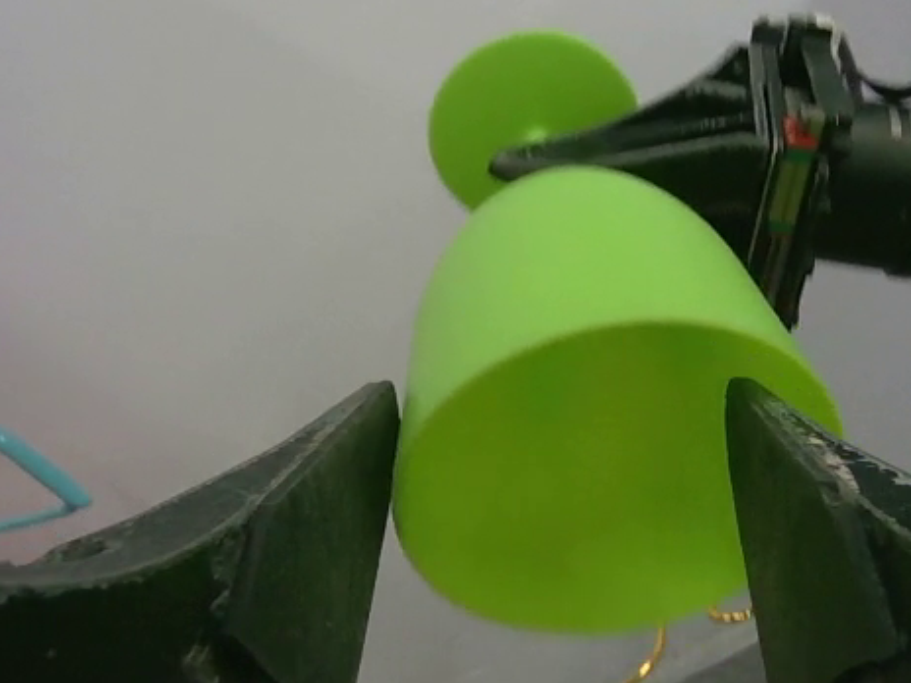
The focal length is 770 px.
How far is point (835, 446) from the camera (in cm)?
10.6
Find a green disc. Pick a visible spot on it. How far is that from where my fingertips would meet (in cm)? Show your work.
Where the fingertips would meet: pixel (559, 396), depth ≈ 14.9 cm
Green disc: pixel (535, 83), depth ≈ 25.4 cm
Ahead = object depth - fingertip depth = 25.4 - 14.9 = 10.5 cm
Right of the fingertips ≈ -1.0 cm
Down from the fingertips ≈ -9.0 cm
Total distance = √(ahead² + right² + down²) = √(10.5² + (-1.0)² + (-9.0)²) = 13.9 cm
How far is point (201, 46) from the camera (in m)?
0.441
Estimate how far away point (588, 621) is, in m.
0.146
